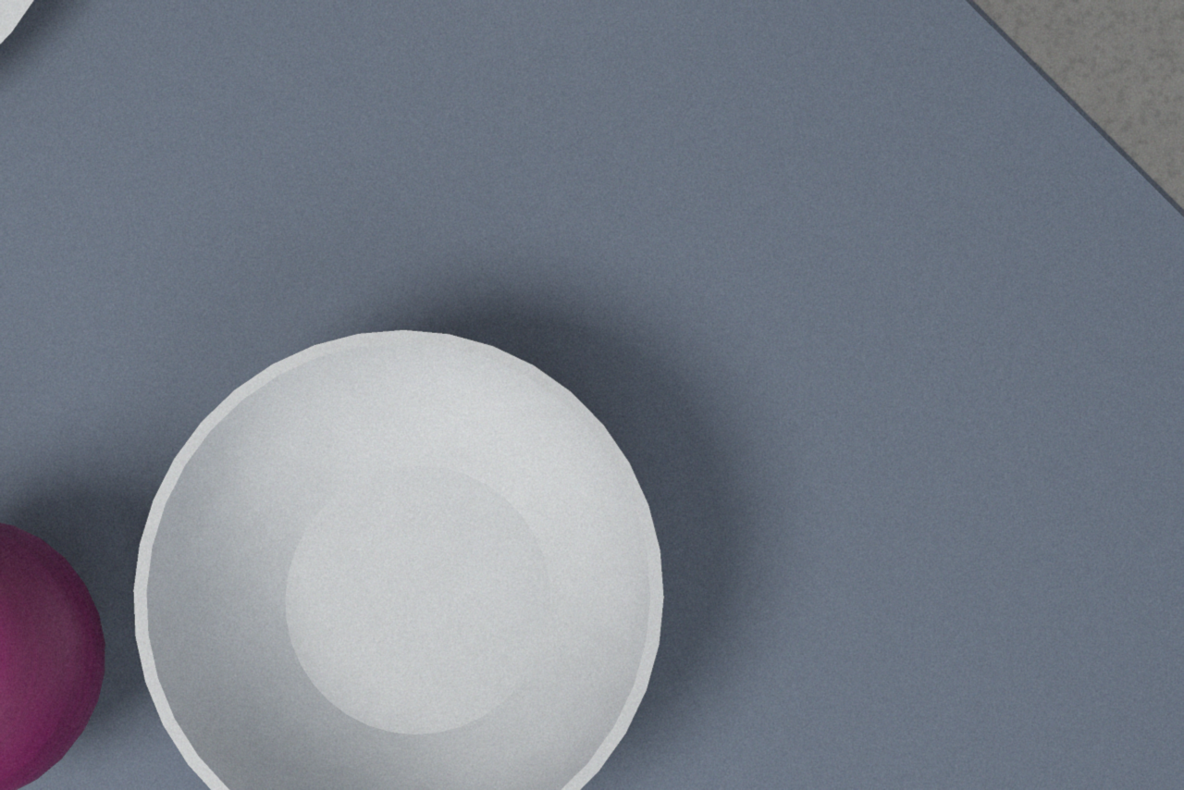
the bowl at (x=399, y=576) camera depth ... 520 millimeters
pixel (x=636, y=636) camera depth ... 490 millimeters
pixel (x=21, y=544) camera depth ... 486 millimeters
